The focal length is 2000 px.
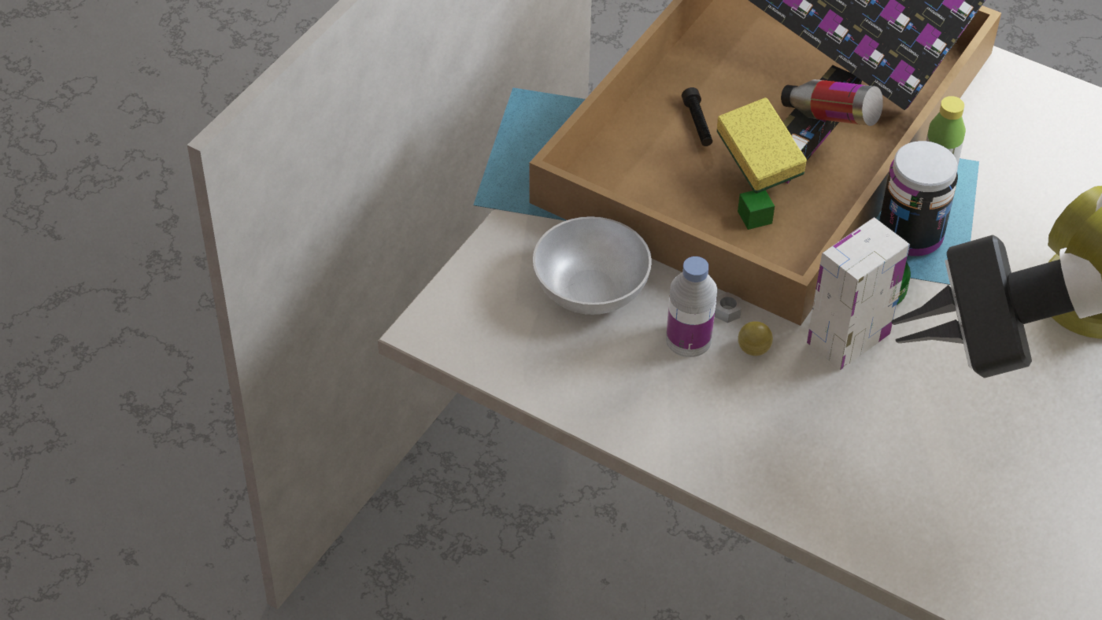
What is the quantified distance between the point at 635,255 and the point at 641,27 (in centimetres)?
162.7

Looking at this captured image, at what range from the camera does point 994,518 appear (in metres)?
2.32

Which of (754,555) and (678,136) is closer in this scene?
(678,136)

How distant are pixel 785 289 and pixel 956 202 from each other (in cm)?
32.4

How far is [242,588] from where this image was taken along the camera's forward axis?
3.19m

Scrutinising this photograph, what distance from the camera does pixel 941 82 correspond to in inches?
110.16

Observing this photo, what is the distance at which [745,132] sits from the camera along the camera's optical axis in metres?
2.61

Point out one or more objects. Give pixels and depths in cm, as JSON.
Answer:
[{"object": "block", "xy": [756, 209], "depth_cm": 258.4}, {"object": "bowl", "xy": [592, 264], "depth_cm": 256.3}]

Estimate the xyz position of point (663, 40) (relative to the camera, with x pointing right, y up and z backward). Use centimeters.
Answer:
(15.8, 37.7, -279.6)

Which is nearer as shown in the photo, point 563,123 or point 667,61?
point 563,123

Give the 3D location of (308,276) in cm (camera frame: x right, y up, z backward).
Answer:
(-33.7, 4.6, -278.3)

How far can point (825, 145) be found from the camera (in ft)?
8.90

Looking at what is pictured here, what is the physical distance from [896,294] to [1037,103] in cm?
50.3

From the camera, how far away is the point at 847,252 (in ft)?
7.75

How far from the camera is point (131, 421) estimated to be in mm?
3409

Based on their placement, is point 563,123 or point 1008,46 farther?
point 1008,46

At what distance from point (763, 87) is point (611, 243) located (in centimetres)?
38.6

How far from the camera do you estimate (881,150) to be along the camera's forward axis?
2707 mm
